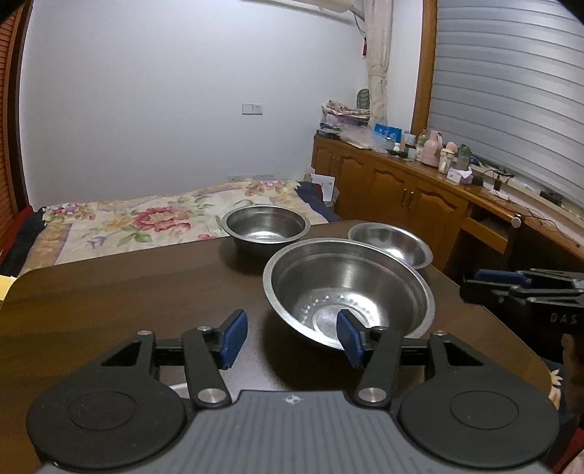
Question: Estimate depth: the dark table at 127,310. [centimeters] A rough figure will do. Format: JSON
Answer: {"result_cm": 26}

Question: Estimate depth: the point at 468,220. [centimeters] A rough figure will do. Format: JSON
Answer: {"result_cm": 113}

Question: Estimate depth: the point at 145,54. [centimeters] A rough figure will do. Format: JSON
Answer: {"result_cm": 133}

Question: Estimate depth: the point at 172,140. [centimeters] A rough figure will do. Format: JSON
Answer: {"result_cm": 179}

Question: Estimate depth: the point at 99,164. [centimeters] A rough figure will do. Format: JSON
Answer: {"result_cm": 159}

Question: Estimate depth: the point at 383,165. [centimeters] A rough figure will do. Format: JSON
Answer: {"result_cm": 160}

